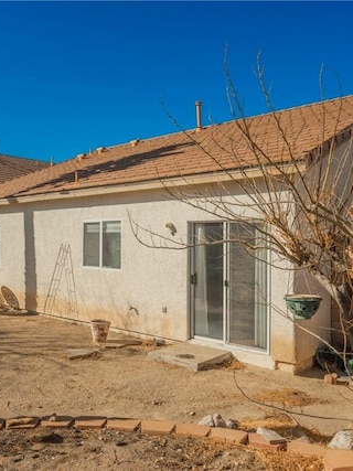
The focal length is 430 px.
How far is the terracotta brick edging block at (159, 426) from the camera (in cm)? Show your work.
Opposite edges: (140, 425), (174, 428)
Real size ≈ 33.4 cm
Size in pixels = √((174 − 140)² + (428 − 425)²) = 34 px
Distance from the camera = focal length × real size / size in pixels = 430 × 33.4 / 34 = 422.4 cm
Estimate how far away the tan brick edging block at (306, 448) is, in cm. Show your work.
Opposite edges: (287, 446), (324, 452)
Real size ≈ 32.0 cm
Size in pixels = √((324 − 287)² + (452 − 446)²) = 37 px
Distance from the camera = focal length × real size / size in pixels = 430 × 32.0 / 37 = 371.9 cm
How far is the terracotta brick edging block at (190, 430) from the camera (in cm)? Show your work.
Opposite edges: (175, 428), (209, 431)
Real size ≈ 32.7 cm
Size in pixels = √((209 − 175)² + (431 − 428)²) = 34 px
Distance from the camera = focal length × real size / size in pixels = 430 × 32.7 / 34 = 413.6 cm
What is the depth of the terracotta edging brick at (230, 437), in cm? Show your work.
Opposite edges: (209, 432), (247, 439)
Real size ≈ 35.4 cm
Size in pixels = √((247 − 209)² + (439 − 432)²) = 39 px
Distance from the camera = focal length × real size / size in pixels = 430 × 35.4 / 39 = 390.3 cm
